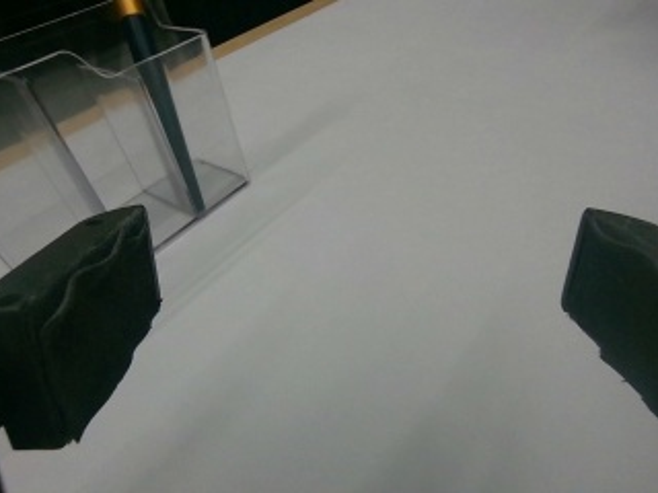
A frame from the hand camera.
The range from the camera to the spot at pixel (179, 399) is 16 cm.
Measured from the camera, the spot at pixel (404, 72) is 36 cm away.
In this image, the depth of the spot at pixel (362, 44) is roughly 43 cm.
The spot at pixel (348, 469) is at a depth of 14 cm.
